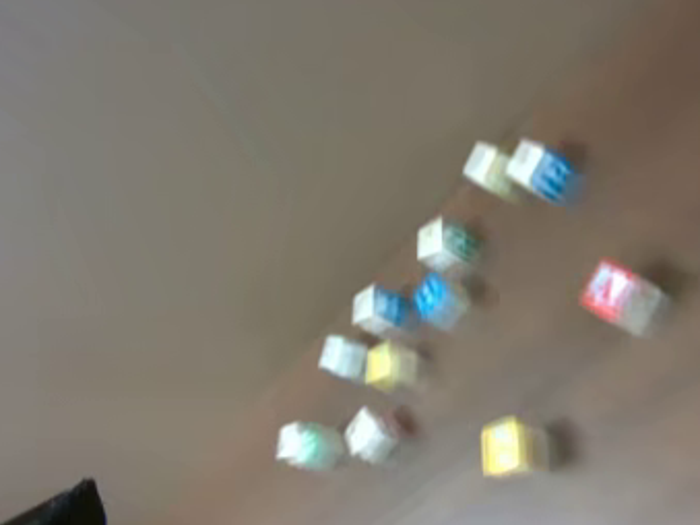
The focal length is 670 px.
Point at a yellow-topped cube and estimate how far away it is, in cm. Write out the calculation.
Pixel: (513, 447)
Endpoints: (482, 447), (546, 447)
Span in pixels = 546 - 482 = 64 px
Physical span ≈ 4.0 cm
Distance = focal length · physical span / span in pixels = 670 · 4.0 / 64 = 41.9 cm
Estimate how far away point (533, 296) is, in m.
0.484
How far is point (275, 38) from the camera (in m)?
0.477
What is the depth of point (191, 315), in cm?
66.0
